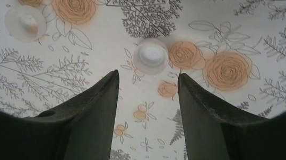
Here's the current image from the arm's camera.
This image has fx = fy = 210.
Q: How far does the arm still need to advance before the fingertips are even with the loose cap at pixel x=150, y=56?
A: 30 mm.
